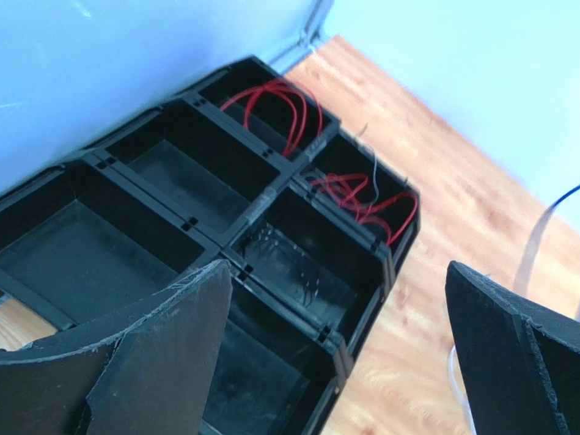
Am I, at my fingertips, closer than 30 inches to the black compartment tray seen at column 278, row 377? Yes.
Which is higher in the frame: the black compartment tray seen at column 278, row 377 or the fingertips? The fingertips.
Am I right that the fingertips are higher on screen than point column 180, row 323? Yes.
